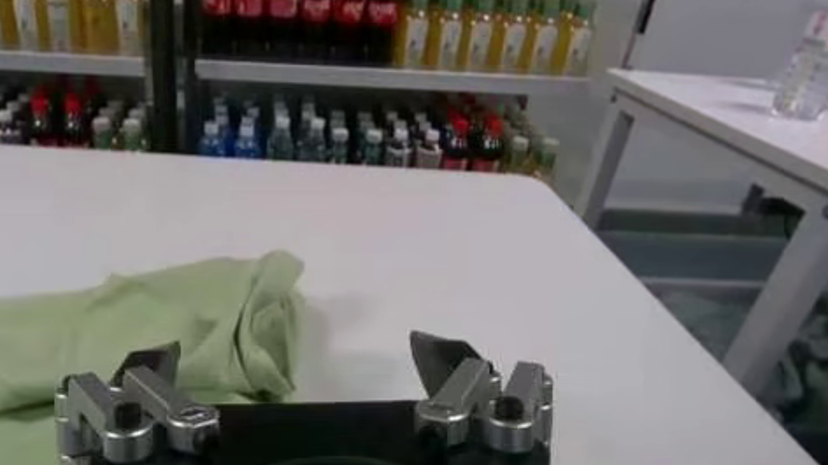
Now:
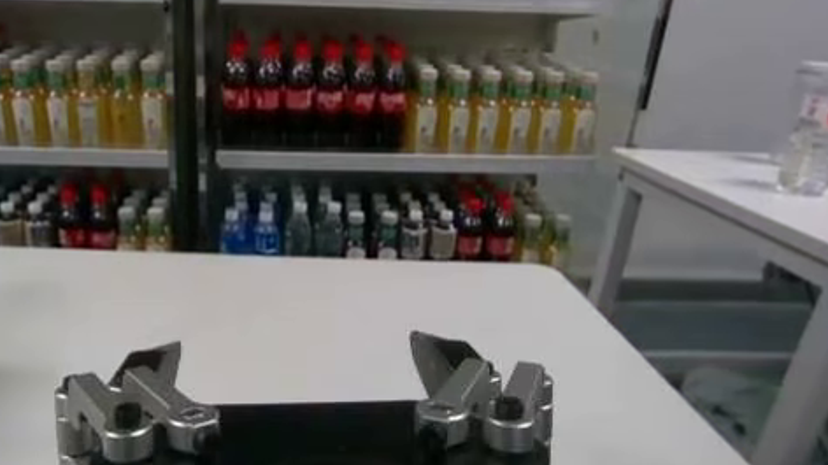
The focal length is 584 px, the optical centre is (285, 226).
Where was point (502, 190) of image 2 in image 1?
[491, 112]
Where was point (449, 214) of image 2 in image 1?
[435, 135]
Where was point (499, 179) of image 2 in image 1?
[488, 101]
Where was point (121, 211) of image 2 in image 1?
[96, 122]
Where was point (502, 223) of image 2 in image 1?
[489, 146]
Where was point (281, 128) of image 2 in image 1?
[264, 38]
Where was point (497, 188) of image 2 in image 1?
[485, 110]
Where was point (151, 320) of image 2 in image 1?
[114, 220]
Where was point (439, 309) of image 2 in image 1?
[418, 218]
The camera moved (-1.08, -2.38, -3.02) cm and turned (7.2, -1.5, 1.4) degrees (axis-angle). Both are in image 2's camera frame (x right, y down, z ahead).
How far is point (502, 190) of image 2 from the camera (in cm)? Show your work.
In image 1: (491, 112)
Lens distortion: small
Corrected for the turn = (491, 112) rotated by (-7.2, 1.5, -1.4) degrees = (503, 181)
Shift in y = 181 - 190 = -9 px, too small to triangulate
Depth by eye ~ 147.3 cm
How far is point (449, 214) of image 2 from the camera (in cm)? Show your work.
In image 1: (435, 135)
Lens distortion: small
Corrected for the turn = (435, 135) rotated by (-7.2, 1.5, -1.4) degrees = (448, 205)
Shift in y = 205 - 214 = -9 px, too small to triangulate
Depth by eye ~ 138.2 cm
